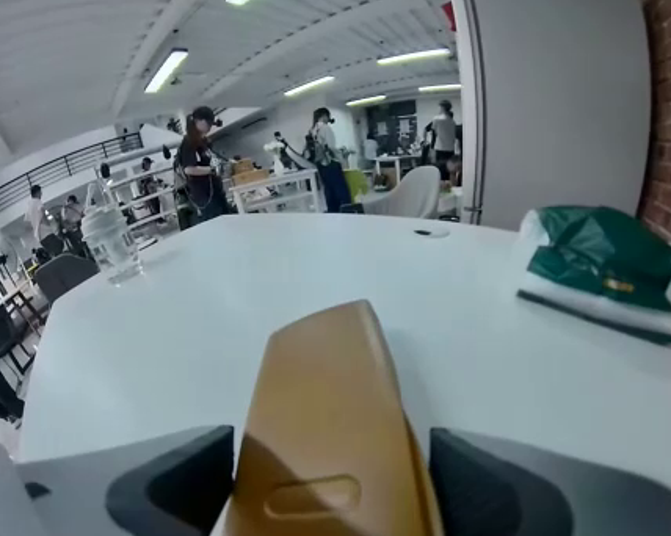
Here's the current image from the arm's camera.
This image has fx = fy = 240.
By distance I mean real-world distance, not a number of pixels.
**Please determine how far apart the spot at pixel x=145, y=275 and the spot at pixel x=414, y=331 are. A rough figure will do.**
~49 cm

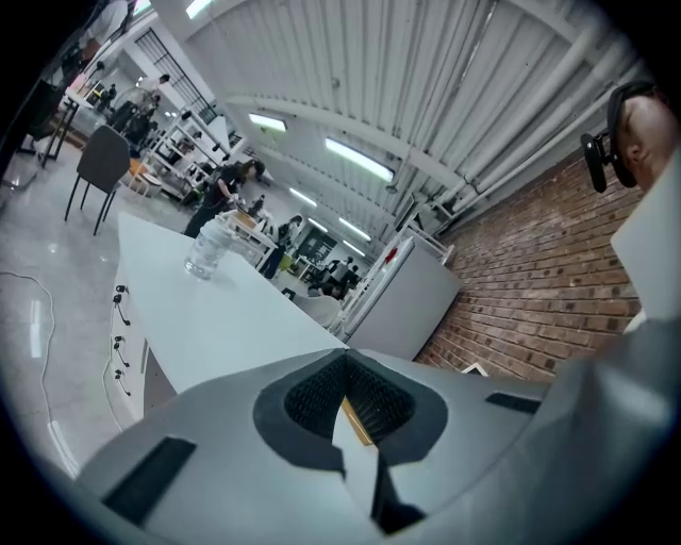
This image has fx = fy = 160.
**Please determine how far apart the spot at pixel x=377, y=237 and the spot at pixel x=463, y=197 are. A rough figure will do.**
~292 cm

